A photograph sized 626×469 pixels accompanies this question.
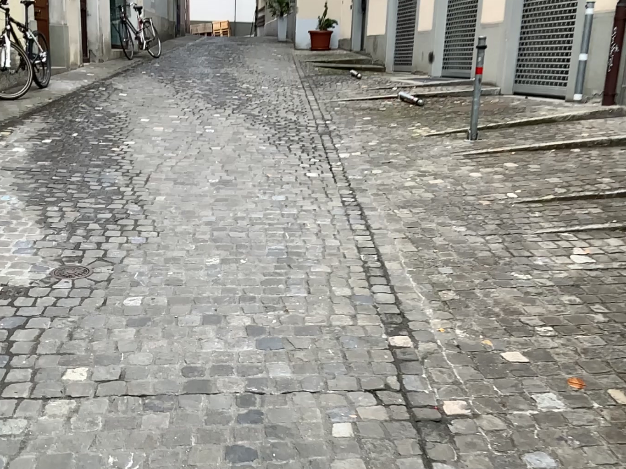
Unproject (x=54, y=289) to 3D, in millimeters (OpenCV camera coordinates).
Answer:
(-1154, 246, 3203)

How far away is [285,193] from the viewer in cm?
484

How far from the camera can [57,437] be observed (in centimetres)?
219

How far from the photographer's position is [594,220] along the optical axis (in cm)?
458

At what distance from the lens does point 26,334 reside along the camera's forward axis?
9.18 feet

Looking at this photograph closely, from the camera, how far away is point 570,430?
2.37 meters

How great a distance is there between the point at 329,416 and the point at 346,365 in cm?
36

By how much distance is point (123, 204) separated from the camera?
4.44 m

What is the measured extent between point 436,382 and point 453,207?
7.44 ft

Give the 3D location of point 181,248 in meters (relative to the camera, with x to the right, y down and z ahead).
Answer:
(-0.68, 0.07, 3.77)

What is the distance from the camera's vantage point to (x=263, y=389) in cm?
251

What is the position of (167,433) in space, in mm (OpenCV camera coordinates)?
(-452, 623, 2235)

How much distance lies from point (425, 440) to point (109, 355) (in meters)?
1.20

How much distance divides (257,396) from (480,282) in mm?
1500

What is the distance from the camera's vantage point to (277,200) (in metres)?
4.69

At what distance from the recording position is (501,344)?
2.93m

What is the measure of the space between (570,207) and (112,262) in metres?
2.97

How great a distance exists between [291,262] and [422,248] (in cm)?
76
